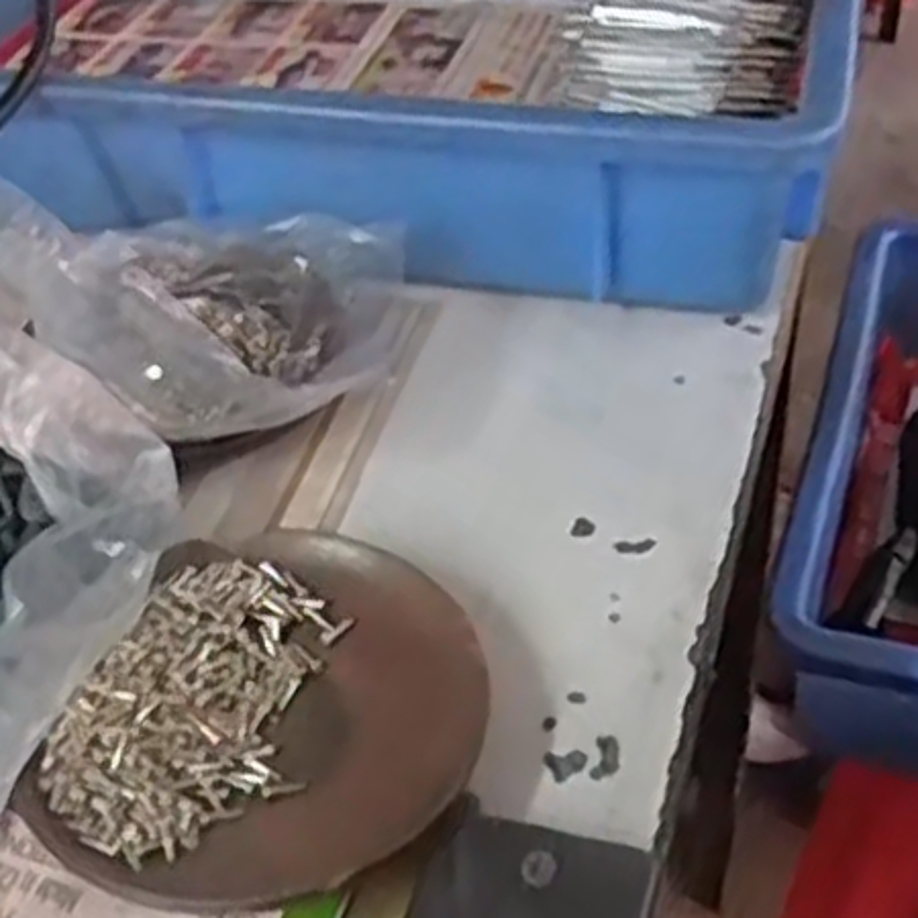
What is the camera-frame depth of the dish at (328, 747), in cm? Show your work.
Edge pixels: (23, 770), (475, 768)
Real span across the line of sight ≈ 11.1 cm
Span in the image = √((475 - 23)² + (770 - 768)²) = 452 px
Focal length ≈ 1340 px
Distance = focal length × real span / span in the image = 1340 × 11.1 / 452 = 32.9 cm
